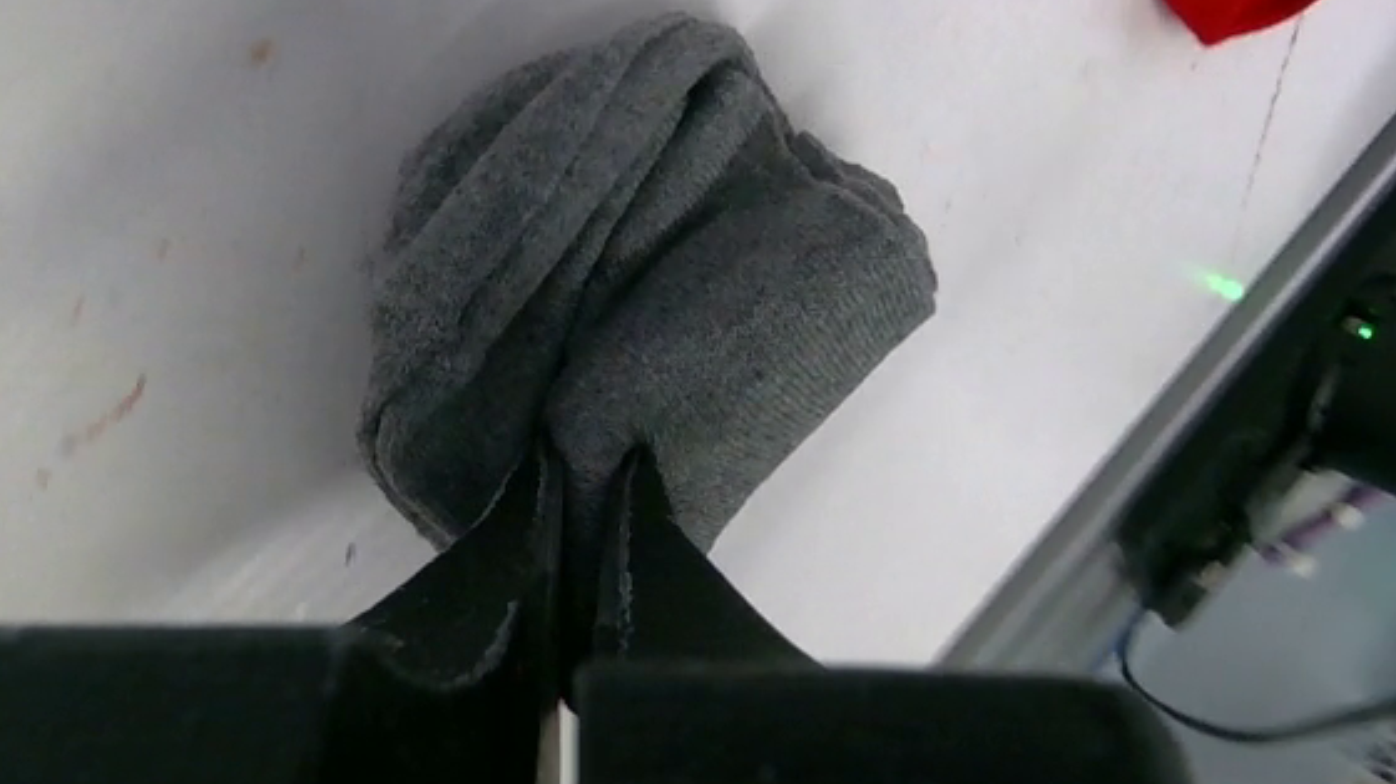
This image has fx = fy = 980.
* **the grey knitted sock at <635, 262> est. width:** 8.4 centimetres
* **the grey knitted sock at <635, 262> observed depth:** 14.4 centimetres
